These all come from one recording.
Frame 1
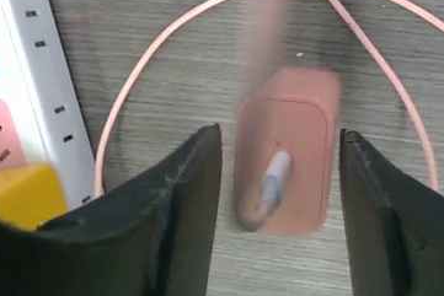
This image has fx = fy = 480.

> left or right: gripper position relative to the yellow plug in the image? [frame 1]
right
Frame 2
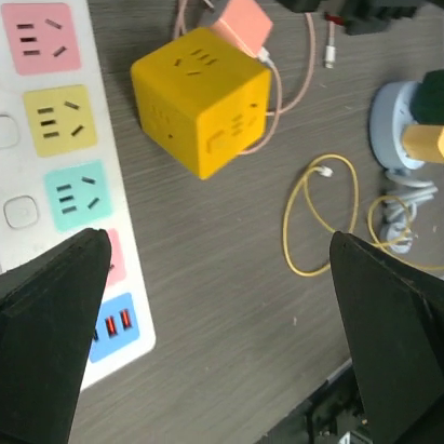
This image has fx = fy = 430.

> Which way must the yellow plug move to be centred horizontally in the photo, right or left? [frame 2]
left
